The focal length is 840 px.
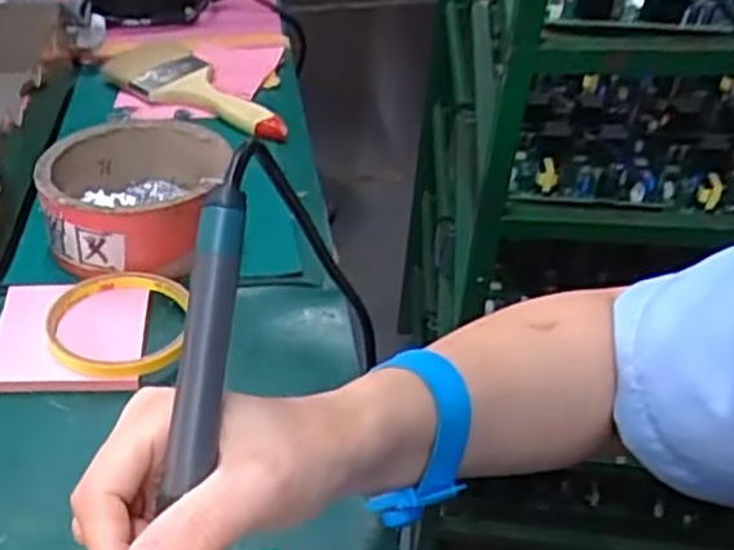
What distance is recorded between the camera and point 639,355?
1.202 ft

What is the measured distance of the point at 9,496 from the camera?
1.185 ft

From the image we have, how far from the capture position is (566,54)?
690 mm

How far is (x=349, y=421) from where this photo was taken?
0.273 metres

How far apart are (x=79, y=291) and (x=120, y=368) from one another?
0.080 metres

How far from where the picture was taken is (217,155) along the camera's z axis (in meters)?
0.557

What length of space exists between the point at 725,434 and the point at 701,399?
15 mm

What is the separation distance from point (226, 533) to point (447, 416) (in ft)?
0.396

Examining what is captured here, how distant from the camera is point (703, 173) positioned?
2.671 feet

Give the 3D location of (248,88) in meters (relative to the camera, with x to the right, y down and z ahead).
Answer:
(-0.108, -0.159, 0.759)

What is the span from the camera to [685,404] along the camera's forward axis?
345 mm

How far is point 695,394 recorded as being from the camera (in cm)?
34.1

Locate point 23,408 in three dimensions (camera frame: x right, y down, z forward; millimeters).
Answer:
(-180, 69, 412)

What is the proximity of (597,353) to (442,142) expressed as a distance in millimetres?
995

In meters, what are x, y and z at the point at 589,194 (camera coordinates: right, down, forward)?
(0.185, -0.064, 0.803)

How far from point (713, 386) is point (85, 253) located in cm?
33.4

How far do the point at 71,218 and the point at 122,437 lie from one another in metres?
0.275

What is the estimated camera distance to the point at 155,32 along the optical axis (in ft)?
2.668
